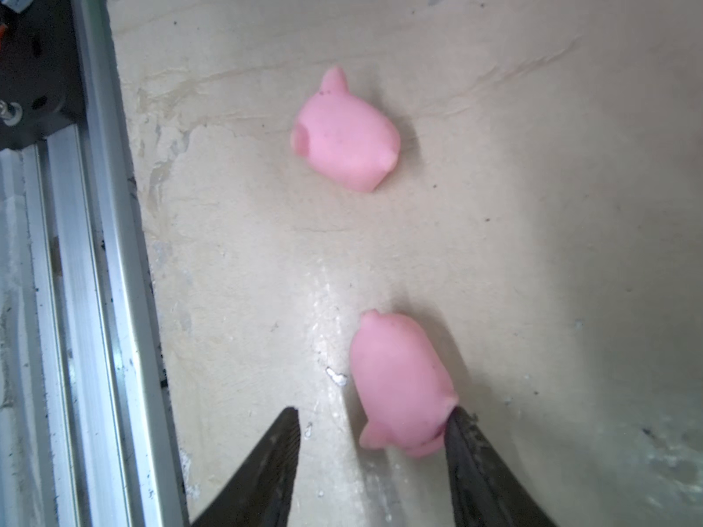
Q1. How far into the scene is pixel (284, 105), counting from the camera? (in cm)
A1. Maybe 14.5 cm.

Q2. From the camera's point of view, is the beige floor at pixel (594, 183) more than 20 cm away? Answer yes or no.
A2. no

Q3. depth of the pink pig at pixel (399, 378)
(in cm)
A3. I'd say 9.8 cm.

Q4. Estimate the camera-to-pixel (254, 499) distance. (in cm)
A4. Close to 6.4 cm.

